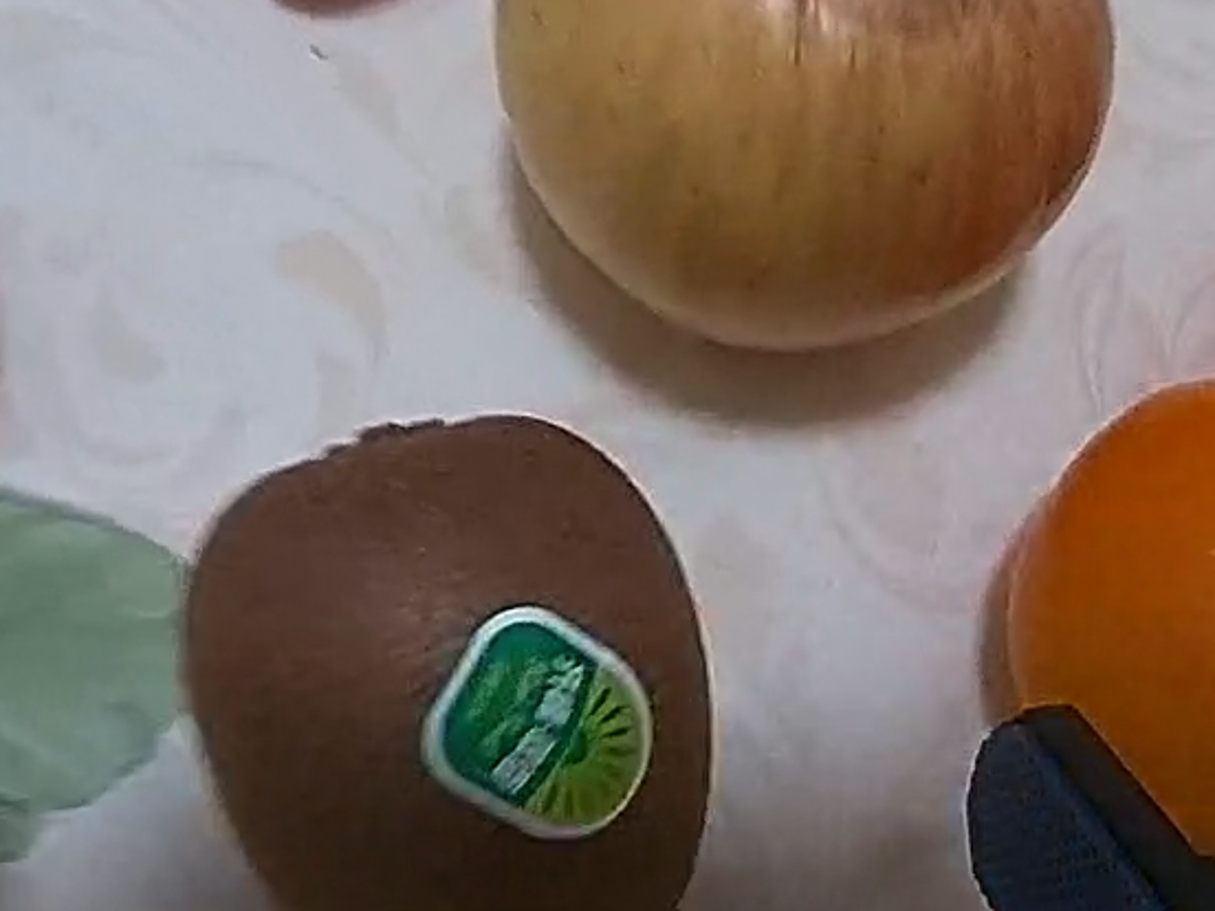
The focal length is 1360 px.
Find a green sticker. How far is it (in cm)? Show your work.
Pixel: (452, 714)
Opposite edges: (495, 821), (594, 639)
Size in the image = sqrt((594 - 495)^2 + (821 - 639)^2) = 207 px
Actual size ≈ 1.9 cm
Depth = focal length * actual size / size in the image = 1360 * 1.9 / 207 = 12.5 cm
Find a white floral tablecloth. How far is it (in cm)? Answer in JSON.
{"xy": [199, 31], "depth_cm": 19.5}
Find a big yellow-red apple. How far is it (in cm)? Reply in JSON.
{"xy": [804, 53], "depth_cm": 12.4}
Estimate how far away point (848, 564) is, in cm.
16.2
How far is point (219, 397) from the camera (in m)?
0.172
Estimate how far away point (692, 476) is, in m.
0.167
